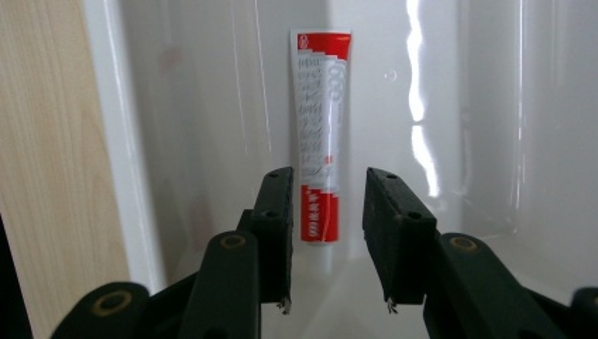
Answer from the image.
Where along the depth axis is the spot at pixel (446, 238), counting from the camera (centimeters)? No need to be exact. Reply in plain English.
The range from the camera to the spot at pixel (446, 238) is 7 centimeters.
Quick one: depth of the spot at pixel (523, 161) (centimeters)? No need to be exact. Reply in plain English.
The estimated depth of the spot at pixel (523, 161) from the camera is 19 centimeters.
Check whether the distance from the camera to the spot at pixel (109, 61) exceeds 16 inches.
No
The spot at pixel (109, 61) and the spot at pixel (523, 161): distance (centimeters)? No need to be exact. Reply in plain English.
The distance from the spot at pixel (109, 61) to the spot at pixel (523, 161) is 26 centimeters.
